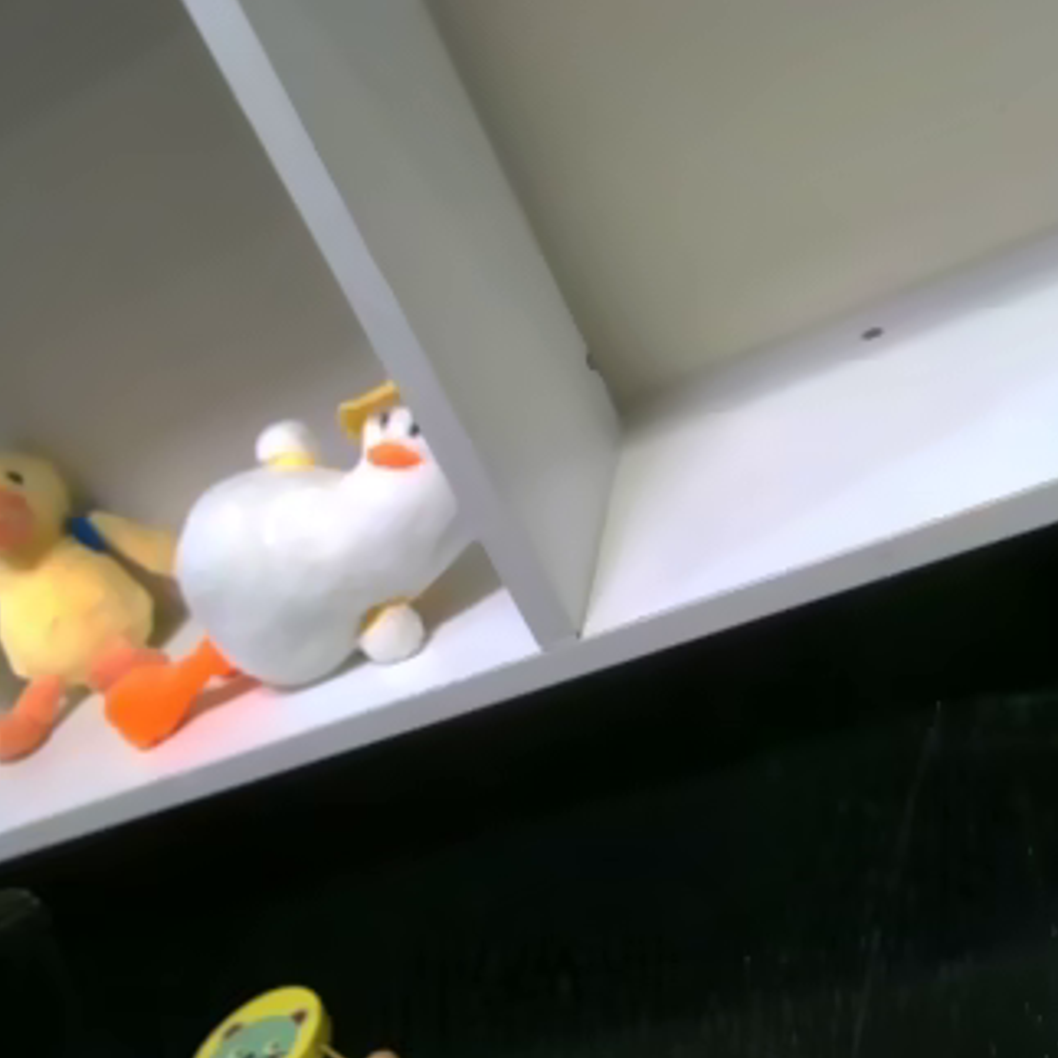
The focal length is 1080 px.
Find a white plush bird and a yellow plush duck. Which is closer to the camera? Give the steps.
White plush bird: at (319, 545), depth ≈ 34.8 cm
Yellow plush duck: at (57, 601), depth ≈ 46.3 cm
Depths: 34.8 < 46.3
Closer: white plush bird
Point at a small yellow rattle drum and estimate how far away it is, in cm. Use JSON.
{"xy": [266, 1046], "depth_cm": 35.0}
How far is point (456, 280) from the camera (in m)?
0.332
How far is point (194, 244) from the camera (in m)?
0.446
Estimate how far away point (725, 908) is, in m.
0.328
